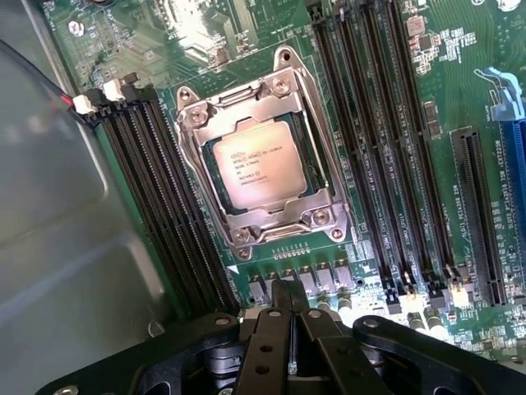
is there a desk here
no
Where along the depth axis is the green motherboard at column 460, row 91, counting from the camera in centimetres? Tell me briefly. Not visible? Then just say "unknown".
Somewhere near 14.5 centimeters.
Give a pixel on the cpu, and its distance along the optical axis in centimetres. Not visible? Then just say "unknown".
column 257, row 164, 16.8 centimeters
